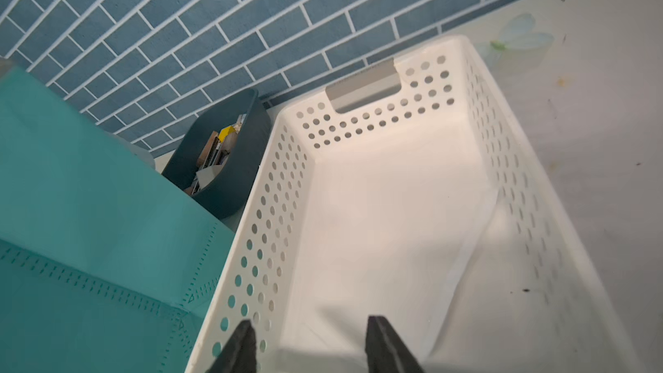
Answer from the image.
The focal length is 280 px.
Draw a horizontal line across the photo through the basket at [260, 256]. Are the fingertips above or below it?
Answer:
below
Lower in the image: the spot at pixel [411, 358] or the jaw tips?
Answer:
the spot at pixel [411, 358]
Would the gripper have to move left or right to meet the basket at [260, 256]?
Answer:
left
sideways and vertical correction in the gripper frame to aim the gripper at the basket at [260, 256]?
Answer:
left 43 mm and down 93 mm
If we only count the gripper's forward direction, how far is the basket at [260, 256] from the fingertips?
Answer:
approx. 134 mm
